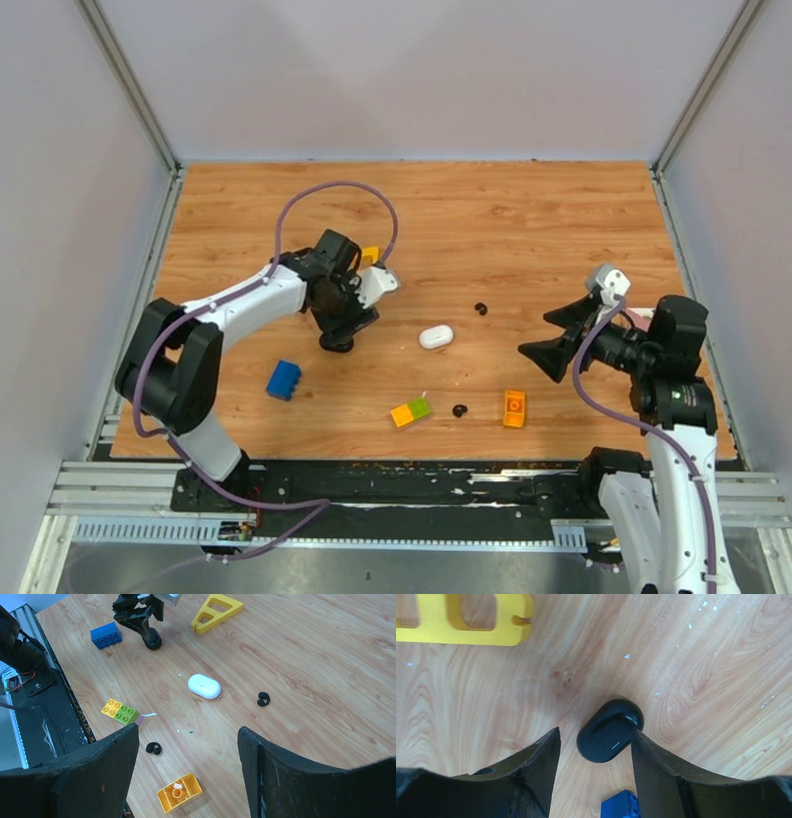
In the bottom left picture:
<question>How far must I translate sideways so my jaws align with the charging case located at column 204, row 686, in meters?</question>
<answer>right: 0.021 m</answer>
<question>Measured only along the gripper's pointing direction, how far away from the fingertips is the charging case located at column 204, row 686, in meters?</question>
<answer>about 0.187 m</answer>
